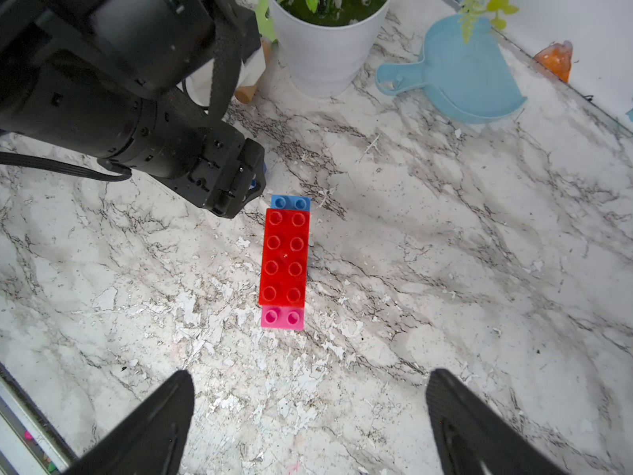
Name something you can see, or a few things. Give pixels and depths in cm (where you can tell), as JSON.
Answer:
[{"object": "pale-blue dish", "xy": [456, 78], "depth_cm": 35.8}, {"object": "white plant pot", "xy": [323, 44], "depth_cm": 25.2}, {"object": "light-blue brick", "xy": [290, 203]}]

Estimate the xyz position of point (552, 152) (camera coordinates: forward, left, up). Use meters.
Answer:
(0.361, -0.306, 0.103)

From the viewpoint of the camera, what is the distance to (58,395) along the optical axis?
278 mm

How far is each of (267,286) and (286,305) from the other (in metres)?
0.02

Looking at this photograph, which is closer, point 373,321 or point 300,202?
point 300,202

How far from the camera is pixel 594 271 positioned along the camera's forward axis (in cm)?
33.8

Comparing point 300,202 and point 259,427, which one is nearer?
point 300,202

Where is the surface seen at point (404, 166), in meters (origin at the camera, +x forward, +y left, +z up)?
(0.345, -0.112, 0.085)

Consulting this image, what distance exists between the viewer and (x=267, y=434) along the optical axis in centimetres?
28.5

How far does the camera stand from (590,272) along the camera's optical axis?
0.34m

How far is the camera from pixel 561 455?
0.988ft

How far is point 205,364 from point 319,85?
0.33 meters

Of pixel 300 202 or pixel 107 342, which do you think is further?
pixel 107 342

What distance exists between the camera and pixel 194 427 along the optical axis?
28.2 cm

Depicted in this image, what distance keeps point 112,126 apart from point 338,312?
0.26 m

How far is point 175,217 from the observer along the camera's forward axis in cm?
31.6

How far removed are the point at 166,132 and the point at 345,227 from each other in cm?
21.6

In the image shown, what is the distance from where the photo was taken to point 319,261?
0.32 meters
